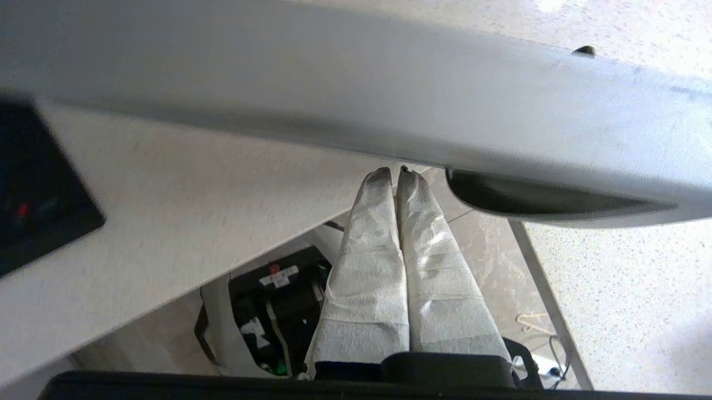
<question>The spot at pixel (168, 265) or the spot at pixel (299, 348): which one is farther away from the camera?</question>
<answer>The spot at pixel (299, 348)</answer>
<question>What is the distance between the spot at pixel (303, 214) and the spot at pixel (680, 24), measured point to point?</question>
<answer>About 45.9 centimeters</answer>
<question>Tell me the distance from the viewpoint to the spot at pixel (99, 207).</question>
<answer>About 35.3 centimeters</answer>
<question>Say whether the spot at pixel (303, 214) sits closer to the lens than the spot at pixel (172, 322) does.</question>
<answer>Yes</answer>
<question>How far away from the viewer does the spot at pixel (212, 139) sit?</question>
<answer>About 35.0 centimeters</answer>
<question>I need to know if the spot at pixel (680, 24) is closer than 16 centimeters to the camera.</question>
<answer>No</answer>
